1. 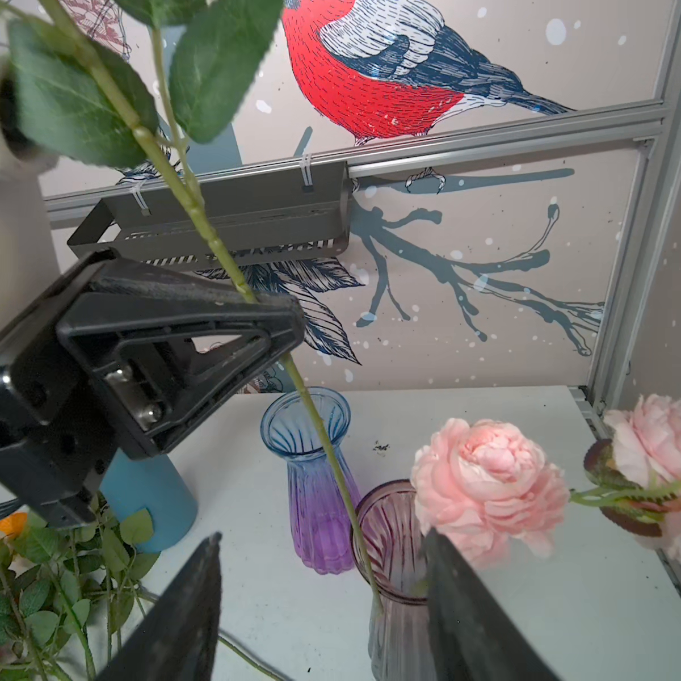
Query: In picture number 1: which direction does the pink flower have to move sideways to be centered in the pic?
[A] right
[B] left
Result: B
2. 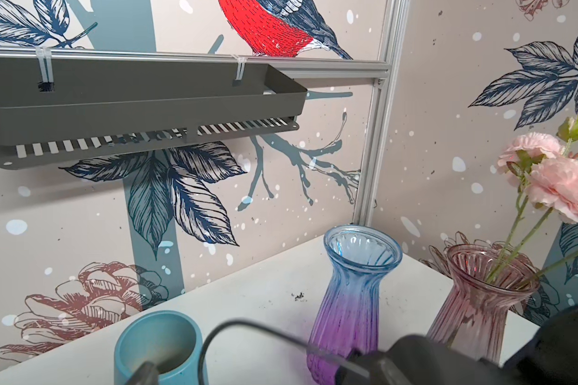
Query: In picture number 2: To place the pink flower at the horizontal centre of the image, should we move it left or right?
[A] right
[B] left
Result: B
